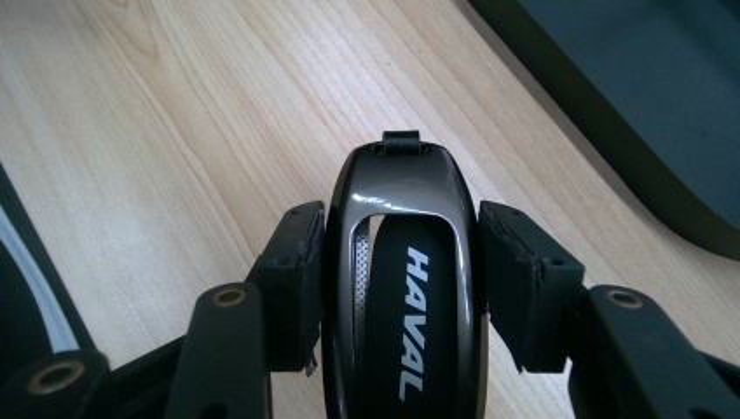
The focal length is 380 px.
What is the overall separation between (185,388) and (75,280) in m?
0.19

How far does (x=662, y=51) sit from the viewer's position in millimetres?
208

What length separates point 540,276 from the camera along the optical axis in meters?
0.07

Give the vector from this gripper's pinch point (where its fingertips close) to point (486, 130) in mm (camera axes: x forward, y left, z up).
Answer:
(91, -54, 49)

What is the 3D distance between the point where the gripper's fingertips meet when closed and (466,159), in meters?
0.10

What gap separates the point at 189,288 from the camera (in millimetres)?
191

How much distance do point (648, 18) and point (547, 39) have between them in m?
0.08

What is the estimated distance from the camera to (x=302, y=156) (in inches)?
7.96

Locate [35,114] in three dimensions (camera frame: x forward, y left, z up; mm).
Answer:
(209, 185, 52)

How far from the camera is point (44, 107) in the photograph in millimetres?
209

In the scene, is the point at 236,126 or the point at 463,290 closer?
the point at 463,290

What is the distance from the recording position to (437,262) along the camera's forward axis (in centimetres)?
8.3

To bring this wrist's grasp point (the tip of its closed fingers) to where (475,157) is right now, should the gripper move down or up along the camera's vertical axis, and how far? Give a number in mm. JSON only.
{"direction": "up", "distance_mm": 34}

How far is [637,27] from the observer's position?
0.21m

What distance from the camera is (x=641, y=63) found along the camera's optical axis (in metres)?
0.21

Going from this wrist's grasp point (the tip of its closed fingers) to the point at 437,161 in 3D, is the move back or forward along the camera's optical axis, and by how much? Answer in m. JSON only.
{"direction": "back", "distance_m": 0.017}

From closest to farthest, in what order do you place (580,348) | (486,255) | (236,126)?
1. (580,348)
2. (486,255)
3. (236,126)

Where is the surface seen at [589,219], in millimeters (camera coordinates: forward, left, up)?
(194, -113, -5)

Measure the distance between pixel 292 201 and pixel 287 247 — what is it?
12.6 centimetres

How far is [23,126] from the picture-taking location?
20.7 cm

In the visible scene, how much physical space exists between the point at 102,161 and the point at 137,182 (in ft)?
0.08

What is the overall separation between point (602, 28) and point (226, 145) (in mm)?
219

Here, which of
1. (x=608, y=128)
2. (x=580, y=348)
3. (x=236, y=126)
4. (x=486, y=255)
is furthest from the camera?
(x=236, y=126)

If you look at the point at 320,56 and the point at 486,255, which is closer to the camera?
the point at 486,255

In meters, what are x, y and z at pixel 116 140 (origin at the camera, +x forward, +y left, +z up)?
(0.205, 0.138, 0.037)
